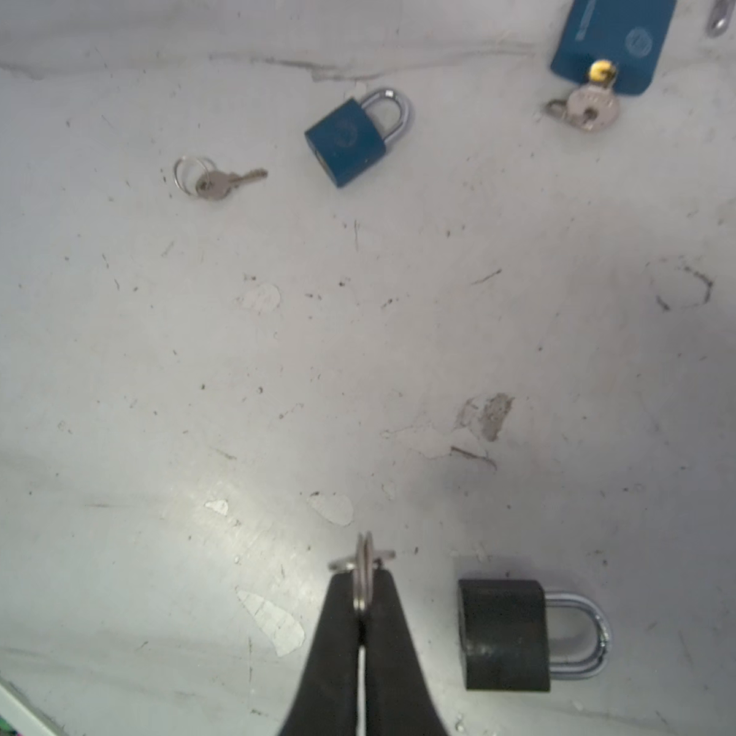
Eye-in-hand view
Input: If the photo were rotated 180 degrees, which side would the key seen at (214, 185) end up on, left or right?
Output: right
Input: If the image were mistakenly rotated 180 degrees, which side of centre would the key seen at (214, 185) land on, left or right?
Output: right
